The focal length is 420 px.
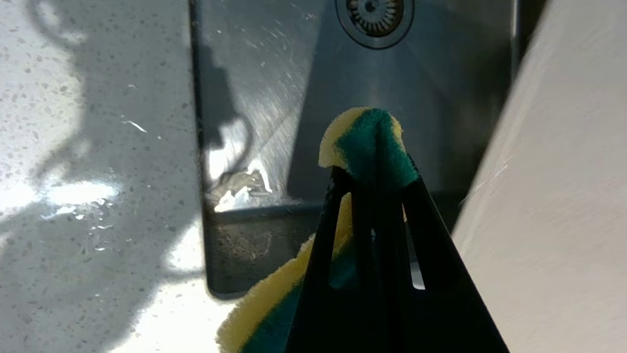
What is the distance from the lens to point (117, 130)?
282 mm

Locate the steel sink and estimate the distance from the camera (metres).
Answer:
(284, 68), 0.529 metres

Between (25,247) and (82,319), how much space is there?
0.195 feet

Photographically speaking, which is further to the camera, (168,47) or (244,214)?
(244,214)

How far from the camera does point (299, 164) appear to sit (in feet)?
1.75

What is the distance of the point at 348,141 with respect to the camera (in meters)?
0.12

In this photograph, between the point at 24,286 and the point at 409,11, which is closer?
the point at 24,286

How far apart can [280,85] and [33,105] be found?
304 millimetres

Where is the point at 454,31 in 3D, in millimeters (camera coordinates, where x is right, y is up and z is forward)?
(205, 210, 595)

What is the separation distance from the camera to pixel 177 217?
0.30 meters

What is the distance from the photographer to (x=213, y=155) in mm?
507

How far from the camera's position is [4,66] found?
0.26m

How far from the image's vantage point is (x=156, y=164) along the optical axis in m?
0.29

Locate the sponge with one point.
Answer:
(367, 139)

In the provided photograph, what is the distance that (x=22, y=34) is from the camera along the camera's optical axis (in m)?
0.27

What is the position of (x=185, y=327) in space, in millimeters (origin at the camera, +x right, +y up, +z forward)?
(-92, -109, 306)

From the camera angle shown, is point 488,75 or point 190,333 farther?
point 488,75

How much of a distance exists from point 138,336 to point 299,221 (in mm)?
237

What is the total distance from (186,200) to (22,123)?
10.9cm

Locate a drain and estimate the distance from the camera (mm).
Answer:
[375,3], 563 mm
